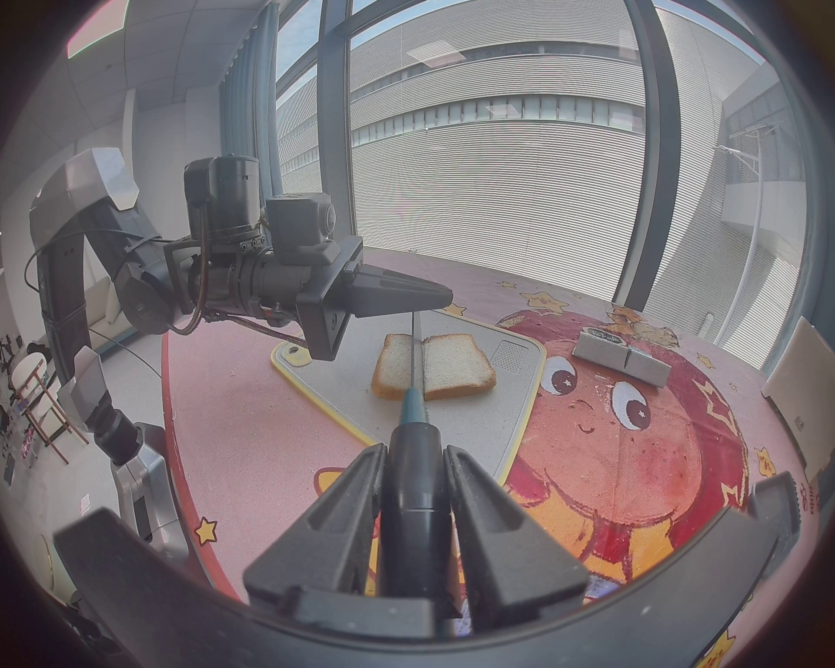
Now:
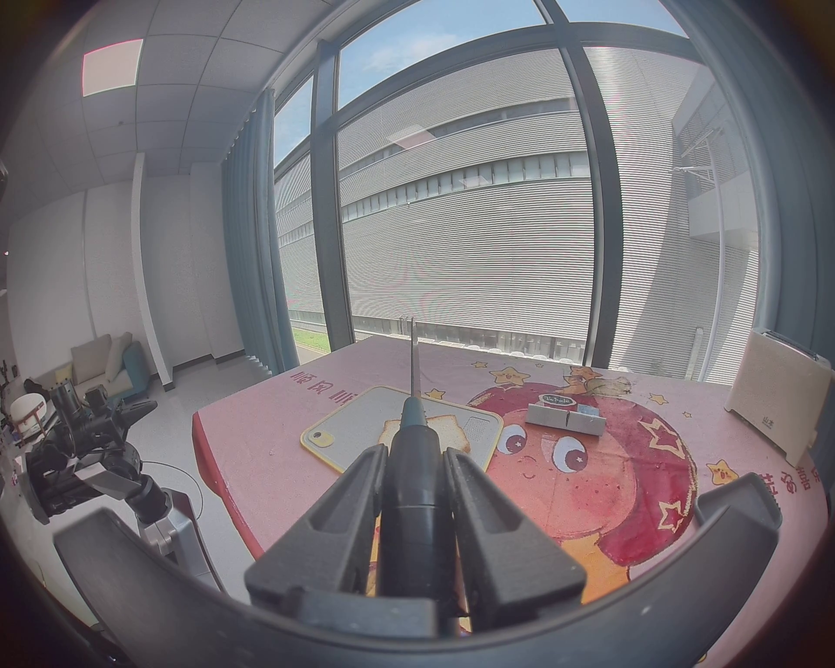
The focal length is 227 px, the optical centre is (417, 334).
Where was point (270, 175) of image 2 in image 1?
[271, 91]
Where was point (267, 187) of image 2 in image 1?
[268, 104]
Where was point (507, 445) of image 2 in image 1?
[553, 383]
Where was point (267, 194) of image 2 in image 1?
[267, 111]
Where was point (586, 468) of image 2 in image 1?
[650, 427]
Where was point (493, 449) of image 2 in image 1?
[536, 386]
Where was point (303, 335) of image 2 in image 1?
hidden
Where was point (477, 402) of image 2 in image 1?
[508, 324]
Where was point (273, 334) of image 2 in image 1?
hidden
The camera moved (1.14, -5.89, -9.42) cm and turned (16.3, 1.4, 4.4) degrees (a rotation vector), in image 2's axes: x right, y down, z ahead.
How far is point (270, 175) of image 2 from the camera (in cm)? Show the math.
In image 1: (271, 91)
Lens distortion: too large to triangulate
Depth by eye ≈ 143.5 cm
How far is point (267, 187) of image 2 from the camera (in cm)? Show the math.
In image 1: (268, 104)
Lens distortion: too large to triangulate
Depth by eye ≈ 144.9 cm
